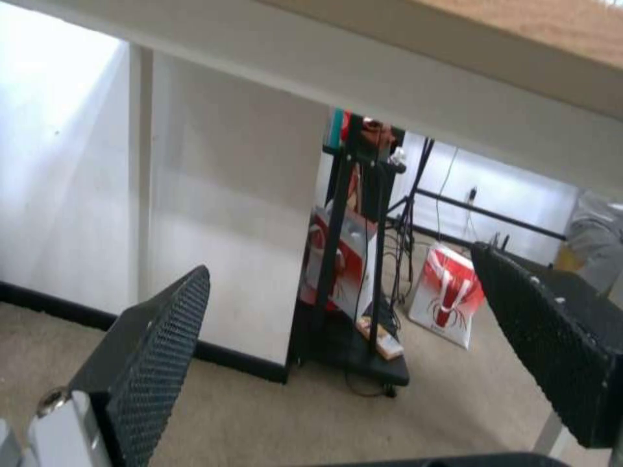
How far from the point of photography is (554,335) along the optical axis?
7.7 centimetres

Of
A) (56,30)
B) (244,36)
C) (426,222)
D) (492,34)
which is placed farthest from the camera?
(426,222)

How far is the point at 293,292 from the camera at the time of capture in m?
0.923

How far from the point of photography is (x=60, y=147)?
2.745ft

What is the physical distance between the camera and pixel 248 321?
0.954 meters

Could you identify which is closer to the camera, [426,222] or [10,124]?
[10,124]

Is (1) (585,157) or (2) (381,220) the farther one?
(2) (381,220)

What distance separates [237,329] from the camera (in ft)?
3.155

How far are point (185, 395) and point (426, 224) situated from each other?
8.532 ft

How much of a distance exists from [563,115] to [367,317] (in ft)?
3.463

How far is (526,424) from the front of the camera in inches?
45.45

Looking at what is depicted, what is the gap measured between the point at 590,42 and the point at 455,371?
1.324 meters

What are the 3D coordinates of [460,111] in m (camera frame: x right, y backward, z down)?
(0.107, -0.229, -0.070)

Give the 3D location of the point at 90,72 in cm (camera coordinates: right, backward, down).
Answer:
(-56.5, -78.8, -31.8)

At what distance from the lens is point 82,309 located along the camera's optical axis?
954 mm

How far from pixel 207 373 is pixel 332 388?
0.396m

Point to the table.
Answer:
(455, 71)

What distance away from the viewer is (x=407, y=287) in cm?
183.4
